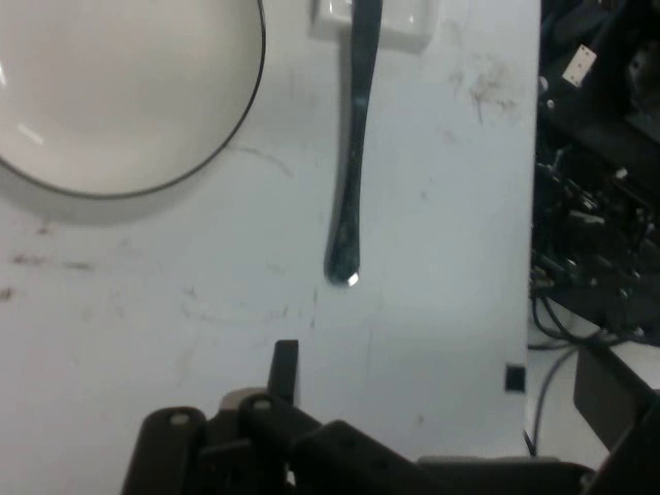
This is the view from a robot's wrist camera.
Operator: Please report the distance between the lens and the spot at x=0, y=335.
Robot: 377 mm, roughly.
Operator: Depth to the spot at x=553, y=97, please.
Robot: Somewhere near 726 mm.
Operator: camera to the spot at x=127, y=240 distance pls
Robot: The camera is 383 mm from the spot at x=127, y=240.
